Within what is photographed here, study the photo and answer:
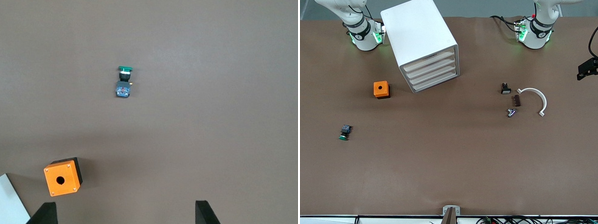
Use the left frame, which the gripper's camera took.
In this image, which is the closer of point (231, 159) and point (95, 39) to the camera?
point (95, 39)

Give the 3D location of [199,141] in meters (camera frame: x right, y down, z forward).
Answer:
(0.140, 0.083, 0.660)

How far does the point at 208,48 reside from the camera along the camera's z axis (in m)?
0.634

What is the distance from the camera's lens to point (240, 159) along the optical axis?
26.30 inches

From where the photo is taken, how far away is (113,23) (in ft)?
2.040

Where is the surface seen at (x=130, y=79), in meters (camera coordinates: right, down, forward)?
(-0.052, -0.089, 0.637)

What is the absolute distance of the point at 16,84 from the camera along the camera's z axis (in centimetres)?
63.1

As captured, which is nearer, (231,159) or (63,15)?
(63,15)

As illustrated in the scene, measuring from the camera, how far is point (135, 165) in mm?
663

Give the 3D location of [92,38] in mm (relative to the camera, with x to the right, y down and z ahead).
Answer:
(-151, -196, 624)

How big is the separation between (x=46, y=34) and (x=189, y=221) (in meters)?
0.658

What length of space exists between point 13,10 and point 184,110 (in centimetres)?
52.6

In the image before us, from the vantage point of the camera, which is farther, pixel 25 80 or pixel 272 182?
pixel 272 182

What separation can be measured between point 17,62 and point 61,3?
19.6cm

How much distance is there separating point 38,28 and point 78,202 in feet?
1.622

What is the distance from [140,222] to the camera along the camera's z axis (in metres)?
0.680

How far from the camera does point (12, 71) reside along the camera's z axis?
62.7cm

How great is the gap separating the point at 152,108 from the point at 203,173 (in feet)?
0.776

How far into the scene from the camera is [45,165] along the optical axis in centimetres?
65.5

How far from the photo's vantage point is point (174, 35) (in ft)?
2.063

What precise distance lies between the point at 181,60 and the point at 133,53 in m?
0.130
